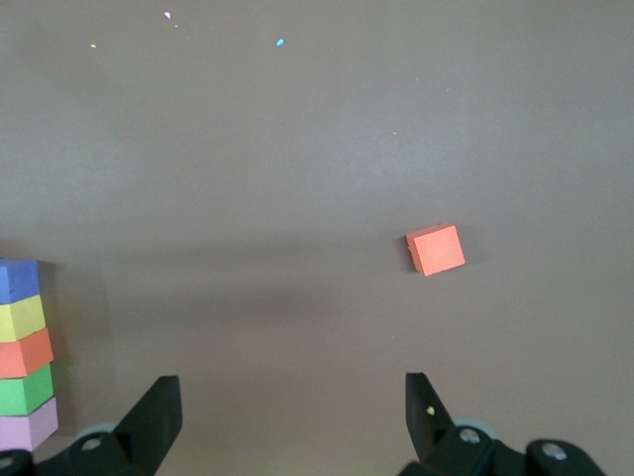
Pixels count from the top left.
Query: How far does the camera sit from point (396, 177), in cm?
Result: Looks like 60.3 centimeters.
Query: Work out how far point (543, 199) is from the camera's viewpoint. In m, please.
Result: 0.600 meters, roughly.
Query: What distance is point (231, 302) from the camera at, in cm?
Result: It's 63.5 centimeters away.
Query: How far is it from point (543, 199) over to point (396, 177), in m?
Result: It's about 0.234 meters.
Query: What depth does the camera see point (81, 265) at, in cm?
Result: Maybe 63.3 centimeters.
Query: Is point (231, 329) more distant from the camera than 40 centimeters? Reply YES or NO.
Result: YES
